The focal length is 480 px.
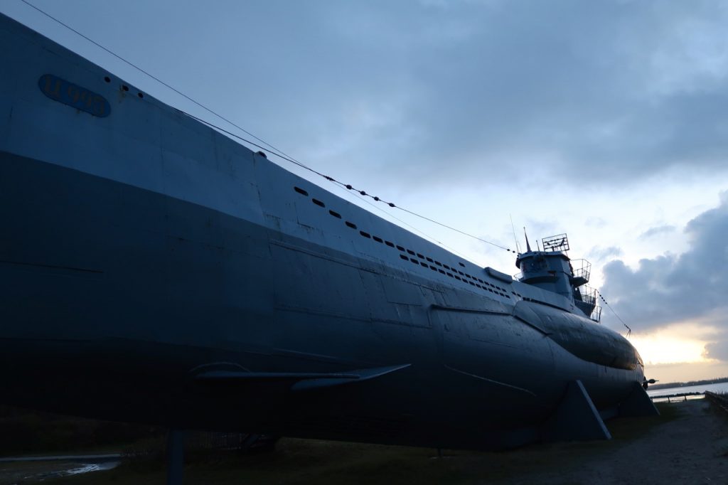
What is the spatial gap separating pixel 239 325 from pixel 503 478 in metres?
5.64

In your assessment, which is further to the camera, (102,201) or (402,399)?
(402,399)

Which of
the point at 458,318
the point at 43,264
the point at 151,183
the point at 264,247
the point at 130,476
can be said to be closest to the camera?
the point at 43,264

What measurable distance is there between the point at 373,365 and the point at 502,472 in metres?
3.97

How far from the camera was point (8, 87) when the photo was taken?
165 inches

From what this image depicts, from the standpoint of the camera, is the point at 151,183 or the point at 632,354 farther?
the point at 632,354

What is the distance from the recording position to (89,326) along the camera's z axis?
13.5ft

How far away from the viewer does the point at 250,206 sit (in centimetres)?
590

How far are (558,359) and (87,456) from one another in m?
20.2

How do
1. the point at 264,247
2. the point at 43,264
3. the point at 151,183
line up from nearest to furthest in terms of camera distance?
the point at 43,264 → the point at 151,183 → the point at 264,247

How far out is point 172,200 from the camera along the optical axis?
4.94 metres

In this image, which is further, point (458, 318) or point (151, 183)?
point (458, 318)

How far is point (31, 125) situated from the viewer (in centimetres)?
419

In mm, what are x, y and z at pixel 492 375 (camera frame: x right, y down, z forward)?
(2486, 2569, 9289)

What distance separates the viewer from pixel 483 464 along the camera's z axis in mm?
9586

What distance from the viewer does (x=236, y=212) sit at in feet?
18.4

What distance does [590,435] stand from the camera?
1191cm

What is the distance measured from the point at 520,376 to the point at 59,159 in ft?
30.5

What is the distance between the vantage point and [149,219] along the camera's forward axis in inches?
183

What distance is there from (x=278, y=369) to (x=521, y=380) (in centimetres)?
677

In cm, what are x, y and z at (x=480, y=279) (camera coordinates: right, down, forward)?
(295, 92, 1209)

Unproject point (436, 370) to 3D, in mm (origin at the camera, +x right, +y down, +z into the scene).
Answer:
(1184, 2073, 7789)

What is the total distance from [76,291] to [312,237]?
10.3ft
